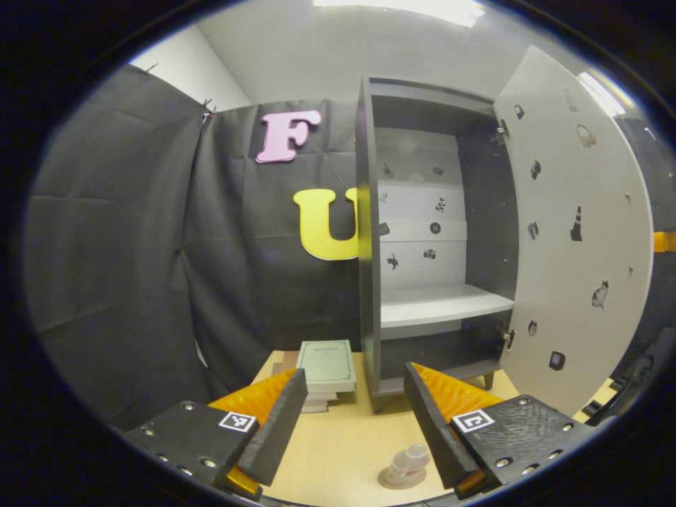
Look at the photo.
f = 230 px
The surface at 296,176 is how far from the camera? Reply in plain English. 35.4 inches.
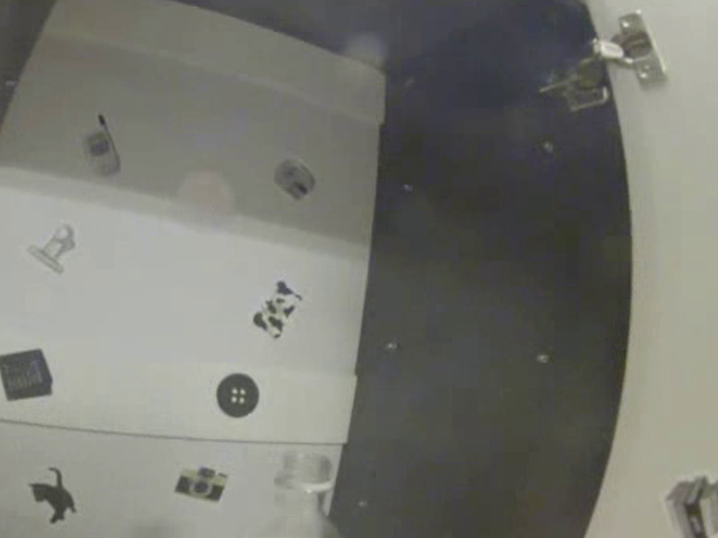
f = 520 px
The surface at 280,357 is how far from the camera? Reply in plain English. 17.6 inches.
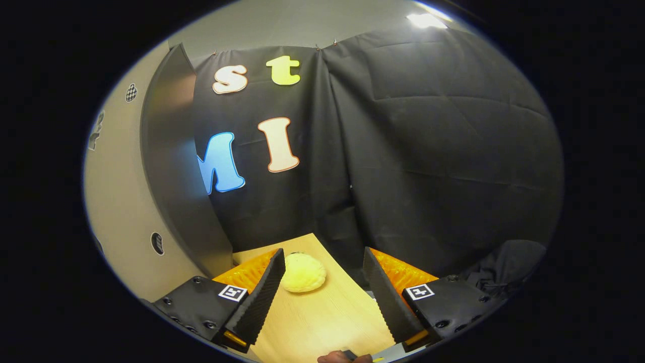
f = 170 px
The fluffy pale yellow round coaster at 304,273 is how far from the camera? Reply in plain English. 15.3 inches.
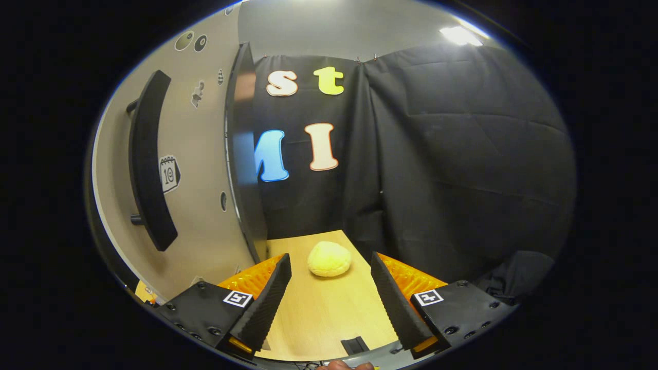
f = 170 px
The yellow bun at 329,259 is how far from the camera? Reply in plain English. 18.2 inches.
